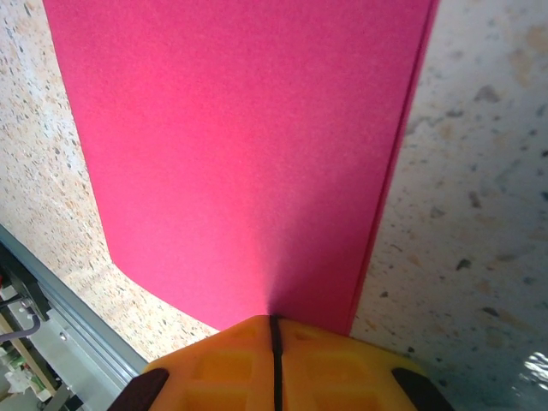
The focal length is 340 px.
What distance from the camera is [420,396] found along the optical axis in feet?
0.174

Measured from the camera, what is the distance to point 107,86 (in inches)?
3.47

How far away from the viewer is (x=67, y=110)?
0.111 m

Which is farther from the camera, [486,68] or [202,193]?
[202,193]

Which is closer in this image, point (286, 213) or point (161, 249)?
point (286, 213)

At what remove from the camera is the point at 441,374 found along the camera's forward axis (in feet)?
0.212

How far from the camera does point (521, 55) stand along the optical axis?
3.6 centimetres

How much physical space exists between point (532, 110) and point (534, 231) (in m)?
0.016

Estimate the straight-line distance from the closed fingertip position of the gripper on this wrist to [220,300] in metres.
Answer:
0.023

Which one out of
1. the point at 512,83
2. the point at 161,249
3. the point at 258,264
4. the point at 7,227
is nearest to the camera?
the point at 512,83

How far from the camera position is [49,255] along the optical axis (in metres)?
0.237

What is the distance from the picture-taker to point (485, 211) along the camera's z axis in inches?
1.81

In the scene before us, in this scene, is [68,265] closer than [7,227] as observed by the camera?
Yes

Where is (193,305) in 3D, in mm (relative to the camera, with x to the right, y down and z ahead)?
(-29, 35, 120)

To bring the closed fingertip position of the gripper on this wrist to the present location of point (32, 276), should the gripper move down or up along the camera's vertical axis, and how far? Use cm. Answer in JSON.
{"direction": "down", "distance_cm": 3.2}

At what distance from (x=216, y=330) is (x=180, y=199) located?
0.178 ft

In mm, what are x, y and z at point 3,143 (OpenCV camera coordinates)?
(-143, -35, 175)

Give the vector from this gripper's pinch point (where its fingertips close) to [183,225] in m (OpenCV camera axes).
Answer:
(-0.028, -0.030, 0.004)

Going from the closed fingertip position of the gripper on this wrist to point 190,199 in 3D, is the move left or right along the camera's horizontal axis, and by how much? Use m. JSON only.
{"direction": "left", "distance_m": 0.024}

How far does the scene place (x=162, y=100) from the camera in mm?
77

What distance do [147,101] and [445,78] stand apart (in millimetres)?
66

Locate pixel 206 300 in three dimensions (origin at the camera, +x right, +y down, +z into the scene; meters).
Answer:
(-0.023, 0.030, 0.111)

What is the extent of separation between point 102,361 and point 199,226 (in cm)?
28.1

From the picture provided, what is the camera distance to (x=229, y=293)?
0.324ft

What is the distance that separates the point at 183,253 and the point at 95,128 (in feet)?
0.156

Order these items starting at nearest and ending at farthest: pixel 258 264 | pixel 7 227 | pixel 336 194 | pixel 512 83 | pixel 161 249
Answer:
1. pixel 512 83
2. pixel 336 194
3. pixel 258 264
4. pixel 161 249
5. pixel 7 227

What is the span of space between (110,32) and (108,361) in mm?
288
